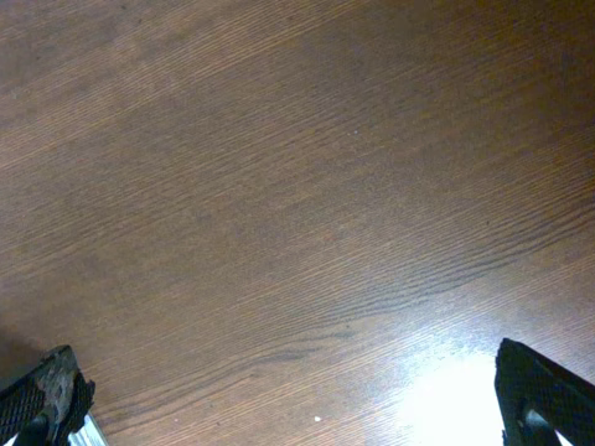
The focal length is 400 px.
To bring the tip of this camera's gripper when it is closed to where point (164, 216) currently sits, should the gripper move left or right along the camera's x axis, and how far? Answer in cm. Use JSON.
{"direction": "left", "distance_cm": 11.7}

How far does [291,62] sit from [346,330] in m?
0.25

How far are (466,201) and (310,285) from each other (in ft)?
0.54

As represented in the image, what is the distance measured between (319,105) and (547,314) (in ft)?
0.94

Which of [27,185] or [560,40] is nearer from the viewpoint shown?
[27,185]

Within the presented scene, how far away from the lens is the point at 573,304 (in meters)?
0.39

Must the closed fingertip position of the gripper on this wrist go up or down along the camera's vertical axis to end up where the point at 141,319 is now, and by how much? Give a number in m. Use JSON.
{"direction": "down", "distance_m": 0.055}

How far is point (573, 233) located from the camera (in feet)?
1.27

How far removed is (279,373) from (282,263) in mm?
102

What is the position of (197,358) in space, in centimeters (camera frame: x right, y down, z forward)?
(-9.3, 12.6, 36.7)

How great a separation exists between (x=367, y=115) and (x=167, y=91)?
187 millimetres

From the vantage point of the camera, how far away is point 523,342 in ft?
1.26

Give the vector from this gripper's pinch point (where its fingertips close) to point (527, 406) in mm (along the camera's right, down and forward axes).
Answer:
(51, 1, -14)

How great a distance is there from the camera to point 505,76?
38.3 centimetres

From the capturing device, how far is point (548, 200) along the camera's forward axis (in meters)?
0.39

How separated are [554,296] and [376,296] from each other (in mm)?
166

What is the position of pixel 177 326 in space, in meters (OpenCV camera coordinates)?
(-0.111, 0.096, 0.366)

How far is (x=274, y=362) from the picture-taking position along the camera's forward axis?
37.2 cm

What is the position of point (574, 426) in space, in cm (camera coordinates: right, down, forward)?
(4.6, 3.4, 6.9)

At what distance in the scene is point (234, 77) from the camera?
36.9cm

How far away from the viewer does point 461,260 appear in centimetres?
38.1

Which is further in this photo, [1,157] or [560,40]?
[560,40]

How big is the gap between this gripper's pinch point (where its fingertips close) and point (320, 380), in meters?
0.30

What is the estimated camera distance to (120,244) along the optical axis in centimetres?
36.3

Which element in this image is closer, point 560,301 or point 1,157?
point 1,157
